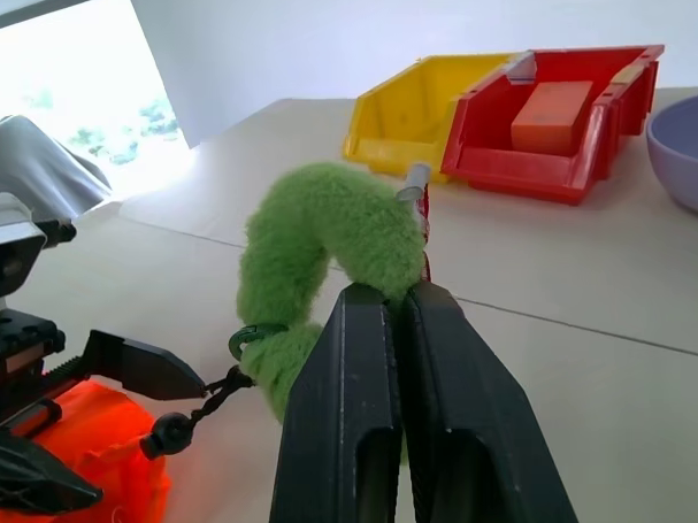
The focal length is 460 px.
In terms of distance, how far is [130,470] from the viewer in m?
0.21

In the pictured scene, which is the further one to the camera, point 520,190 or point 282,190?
point 520,190

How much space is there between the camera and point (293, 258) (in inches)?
4.52

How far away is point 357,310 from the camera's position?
0.263 feet

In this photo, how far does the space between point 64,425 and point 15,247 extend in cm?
8.7

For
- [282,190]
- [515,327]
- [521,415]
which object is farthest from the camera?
[515,327]

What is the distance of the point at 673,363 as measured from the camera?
0.766 feet

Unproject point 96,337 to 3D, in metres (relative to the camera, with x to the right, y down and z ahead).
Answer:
(-0.130, 0.039, 0.231)

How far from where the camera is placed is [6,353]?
0.18 m

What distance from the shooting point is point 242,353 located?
0.390 feet

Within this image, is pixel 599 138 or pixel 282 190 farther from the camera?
pixel 599 138

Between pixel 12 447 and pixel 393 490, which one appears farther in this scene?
pixel 12 447

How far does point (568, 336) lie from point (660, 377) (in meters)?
0.05

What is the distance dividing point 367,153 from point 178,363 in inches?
12.23

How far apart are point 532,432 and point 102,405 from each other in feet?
0.75

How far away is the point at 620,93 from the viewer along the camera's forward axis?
0.37m

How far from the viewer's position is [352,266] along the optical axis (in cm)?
9.6

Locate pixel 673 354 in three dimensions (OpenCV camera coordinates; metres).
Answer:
(0.169, 0.049, 0.238)

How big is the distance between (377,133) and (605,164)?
0.24m

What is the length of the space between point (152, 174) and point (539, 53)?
54.8cm

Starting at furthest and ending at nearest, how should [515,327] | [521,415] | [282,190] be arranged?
[515,327] > [282,190] > [521,415]

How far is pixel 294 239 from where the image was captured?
0.11 meters

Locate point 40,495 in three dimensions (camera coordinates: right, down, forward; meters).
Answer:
(-0.100, 0.076, 0.145)
